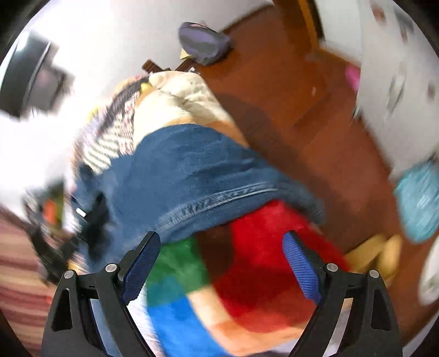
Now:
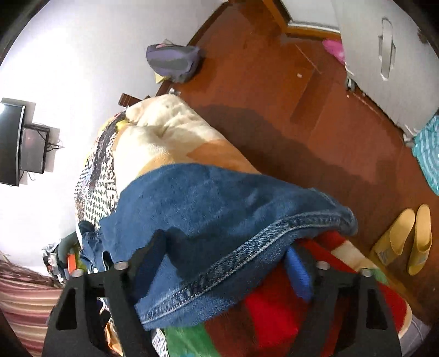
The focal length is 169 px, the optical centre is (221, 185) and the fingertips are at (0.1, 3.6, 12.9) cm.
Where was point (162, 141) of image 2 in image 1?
[185, 108]
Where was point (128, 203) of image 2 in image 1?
[153, 143]
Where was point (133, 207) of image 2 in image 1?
[158, 145]
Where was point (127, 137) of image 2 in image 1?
[155, 97]
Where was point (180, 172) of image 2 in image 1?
[200, 130]
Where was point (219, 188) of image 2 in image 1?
[227, 148]
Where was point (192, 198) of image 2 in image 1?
[206, 148]
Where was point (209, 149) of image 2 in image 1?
[220, 126]
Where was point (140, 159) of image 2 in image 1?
[166, 116]
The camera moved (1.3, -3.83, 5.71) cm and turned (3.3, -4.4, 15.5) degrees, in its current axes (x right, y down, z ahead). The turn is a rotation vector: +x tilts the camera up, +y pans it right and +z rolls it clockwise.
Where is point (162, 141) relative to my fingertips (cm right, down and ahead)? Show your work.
In image 1: (185, 108)
Lens distortion: too large to triangulate
Estimated depth ≈ 22.6 cm
Right of the camera ≈ -8.4 cm
Down from the camera ≈ -6.3 cm
From the fingertips = (right, down, depth) - fingertips = (-8.4, -6.3, 22.6) - (0.1, 3.6, 12.9) = (-8.5, -9.9, 9.7) cm
Between the fingers? no
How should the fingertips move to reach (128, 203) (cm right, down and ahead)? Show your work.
In image 1: (153, 143)
Lens distortion: too large to triangulate
Estimated depth ≈ 15.8 cm
Right of the camera ≈ -9.7 cm
Down from the camera ≈ 2.0 cm
From the fingertips = (right, down, depth) - fingertips = (-9.7, 2.0, 15.8) - (0.1, 3.6, 12.9) = (-9.8, -1.6, 2.9) cm
Between the fingers? no
